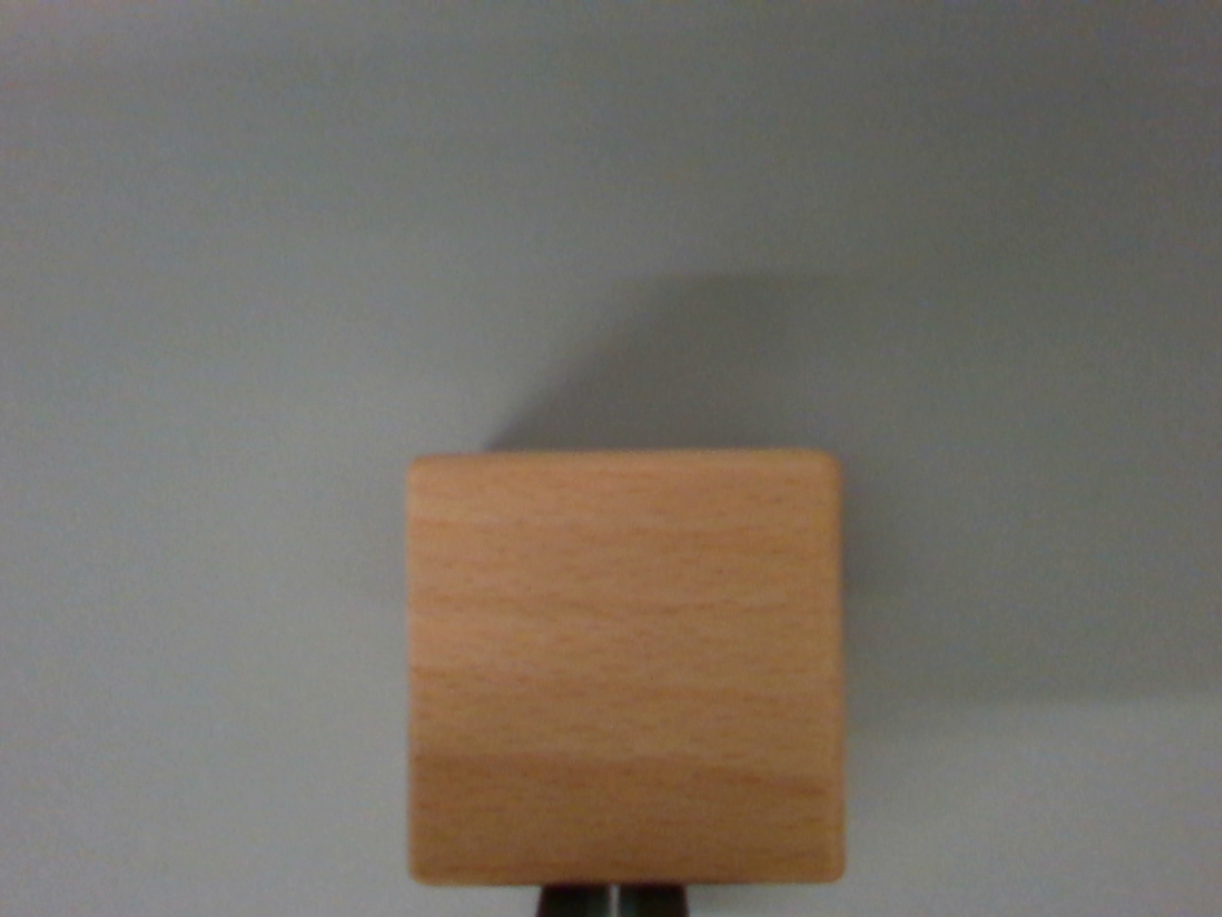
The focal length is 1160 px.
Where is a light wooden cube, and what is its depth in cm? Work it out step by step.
Pixel: (625, 667)
Edges: (409, 667), (841, 667)
Size in the image = 841 - 409 = 432 px
Real size ~ 4.3 cm
Depth = focal length * real size / size in the image = 1160 * 4.3 / 432 = 11.5 cm
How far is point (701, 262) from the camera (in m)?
0.15
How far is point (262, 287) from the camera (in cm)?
15.6
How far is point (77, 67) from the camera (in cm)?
15.6
